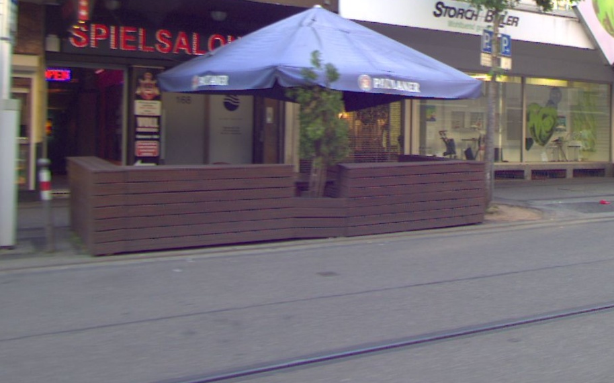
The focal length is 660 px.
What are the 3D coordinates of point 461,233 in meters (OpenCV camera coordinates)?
(2.24, 0.58, 9.45)

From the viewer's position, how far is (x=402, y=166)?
9605 millimetres

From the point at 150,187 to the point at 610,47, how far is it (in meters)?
11.6

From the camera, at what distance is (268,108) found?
14.5 meters

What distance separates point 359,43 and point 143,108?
509cm

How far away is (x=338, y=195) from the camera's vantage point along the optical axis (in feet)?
30.4

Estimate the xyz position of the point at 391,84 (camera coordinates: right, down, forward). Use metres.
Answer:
(1.26, -1.54, 9.73)

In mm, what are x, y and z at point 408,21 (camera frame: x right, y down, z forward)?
(1976, -3209, 12606)

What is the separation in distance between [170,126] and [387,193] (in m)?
6.02

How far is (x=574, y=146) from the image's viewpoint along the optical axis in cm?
1957

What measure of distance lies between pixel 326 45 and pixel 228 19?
4.61m

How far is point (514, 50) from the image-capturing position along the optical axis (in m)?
17.2

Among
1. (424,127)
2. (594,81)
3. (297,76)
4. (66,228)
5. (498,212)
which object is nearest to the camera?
(297,76)

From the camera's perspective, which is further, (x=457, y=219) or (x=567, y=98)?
(x=567, y=98)

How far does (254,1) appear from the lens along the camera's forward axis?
1186cm

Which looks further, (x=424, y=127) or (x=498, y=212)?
(x=424, y=127)

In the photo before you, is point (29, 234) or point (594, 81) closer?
point (29, 234)

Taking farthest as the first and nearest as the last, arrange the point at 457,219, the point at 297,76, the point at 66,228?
the point at 457,219
the point at 66,228
the point at 297,76

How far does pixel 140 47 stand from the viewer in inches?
513

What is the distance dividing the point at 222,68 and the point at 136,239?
2.83 m

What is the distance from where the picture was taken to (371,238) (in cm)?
897

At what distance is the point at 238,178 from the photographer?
8.75 metres

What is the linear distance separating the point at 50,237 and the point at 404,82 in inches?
204
